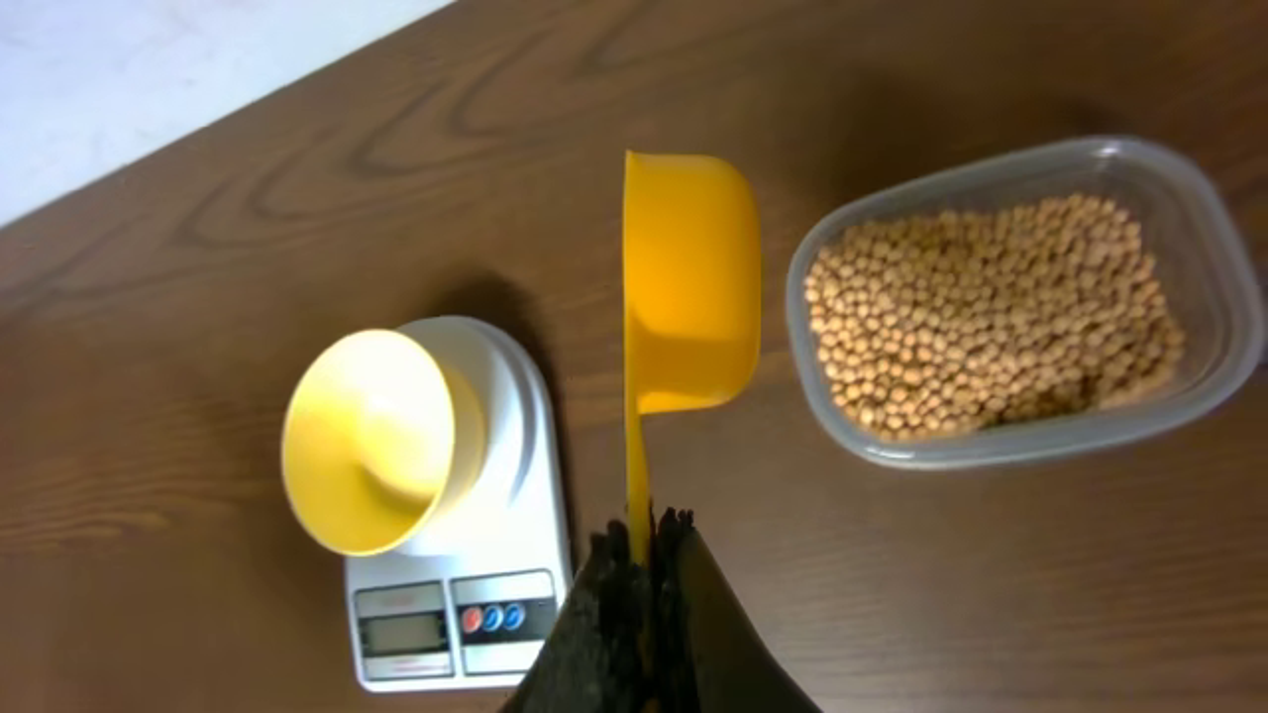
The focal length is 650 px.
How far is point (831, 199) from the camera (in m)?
0.36
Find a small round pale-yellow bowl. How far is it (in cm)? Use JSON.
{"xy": [377, 440], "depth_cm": 38.4}
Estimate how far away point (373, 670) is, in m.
0.39
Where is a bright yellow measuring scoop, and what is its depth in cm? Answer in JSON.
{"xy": [690, 278], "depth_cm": 10.8}
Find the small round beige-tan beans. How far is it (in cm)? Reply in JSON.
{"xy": [991, 315], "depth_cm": 27.6}
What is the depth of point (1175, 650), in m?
0.27
